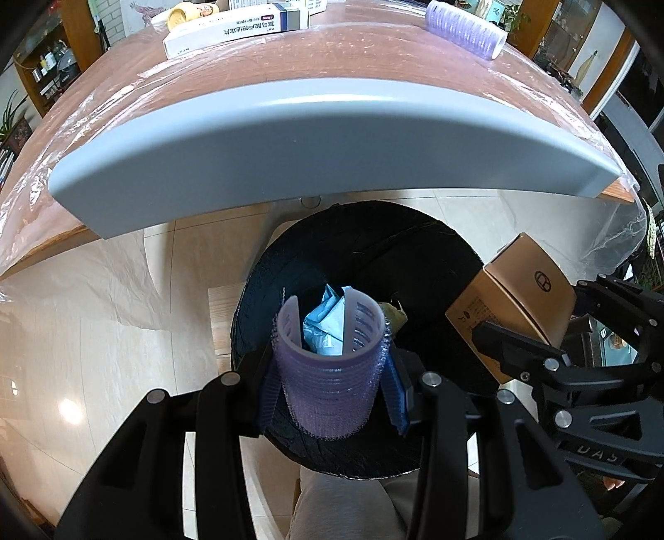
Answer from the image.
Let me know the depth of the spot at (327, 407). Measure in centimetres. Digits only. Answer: 8.8
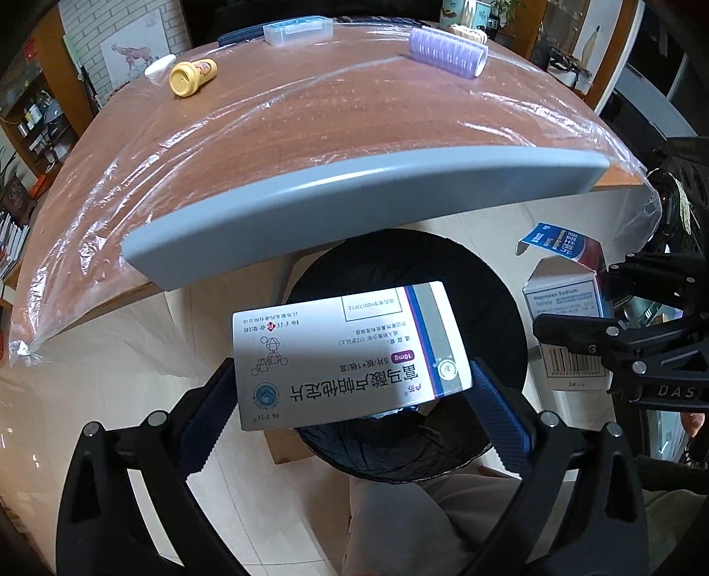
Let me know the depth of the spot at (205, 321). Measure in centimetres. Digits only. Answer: 86.6
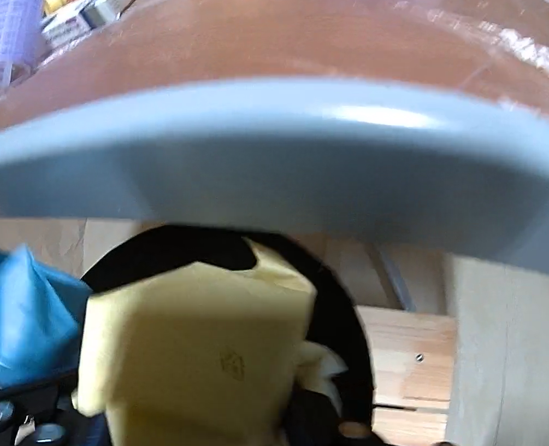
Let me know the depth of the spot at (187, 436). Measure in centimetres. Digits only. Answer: 7.5
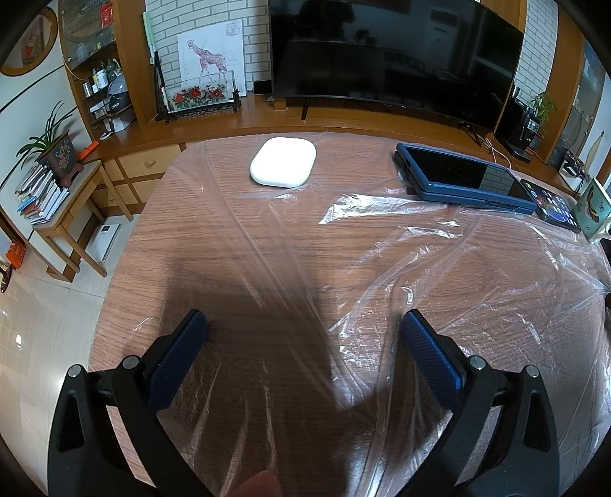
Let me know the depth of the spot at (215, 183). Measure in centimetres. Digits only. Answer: 17.1
